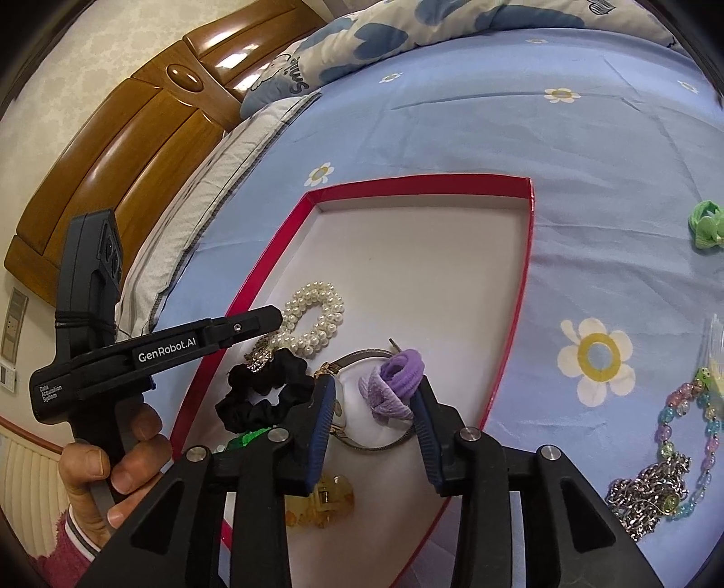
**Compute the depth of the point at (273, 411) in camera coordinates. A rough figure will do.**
Somewhere near 16 cm.

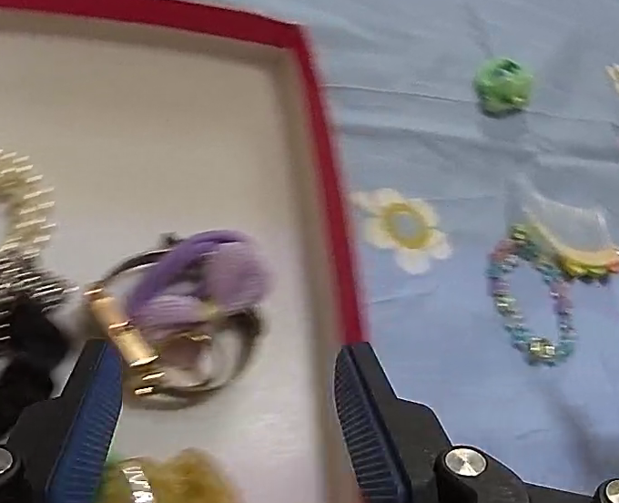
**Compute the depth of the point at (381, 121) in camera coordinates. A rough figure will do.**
Somewhere near 29 cm.

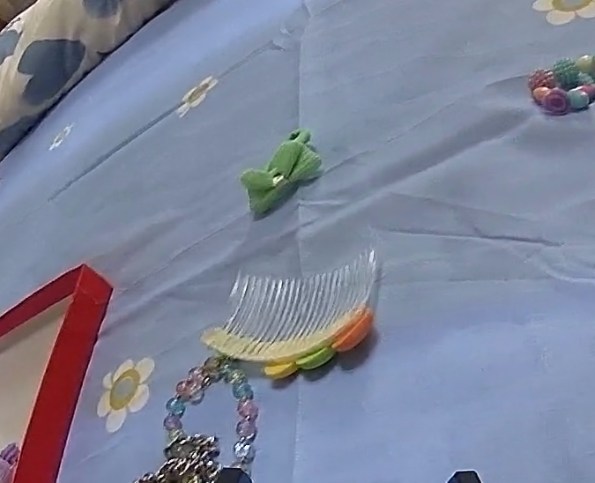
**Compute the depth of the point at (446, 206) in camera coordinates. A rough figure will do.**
Somewhere near 22 cm.

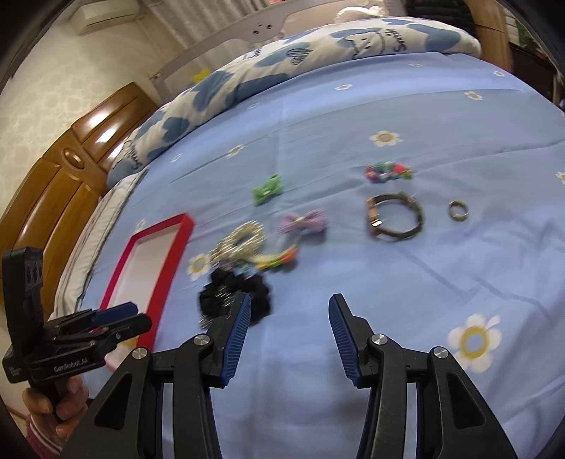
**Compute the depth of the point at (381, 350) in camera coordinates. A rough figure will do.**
Somewhere near 7 cm.

